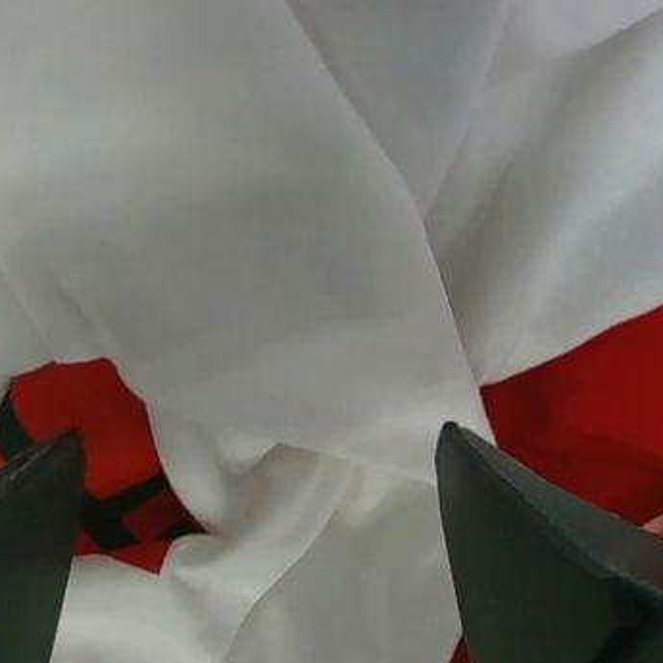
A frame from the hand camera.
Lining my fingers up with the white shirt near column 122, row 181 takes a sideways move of 2.5 centimeters to the left.
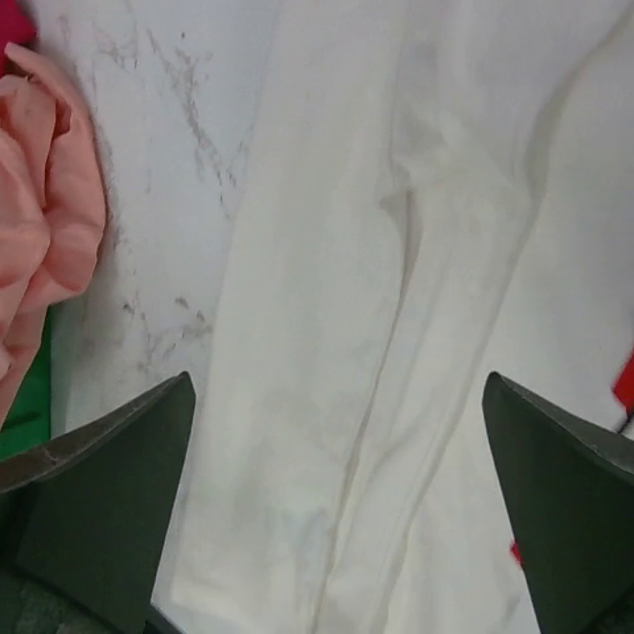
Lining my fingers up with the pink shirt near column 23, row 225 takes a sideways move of 22.4 centimeters to the left.
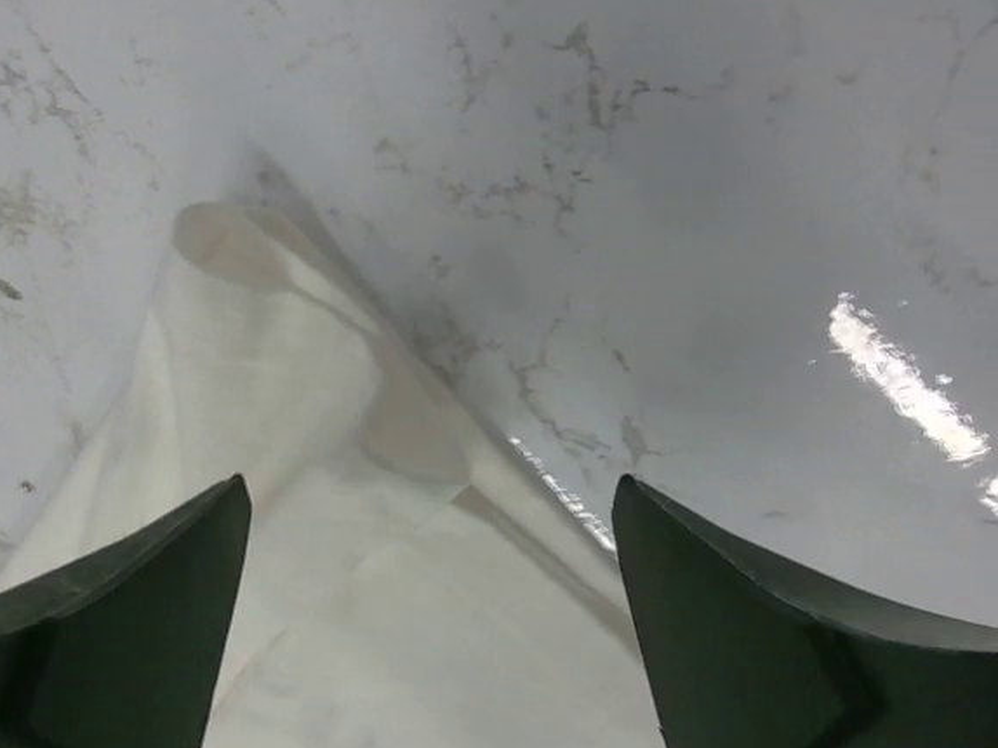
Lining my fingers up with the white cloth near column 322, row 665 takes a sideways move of 3.9 centimeters to the left.
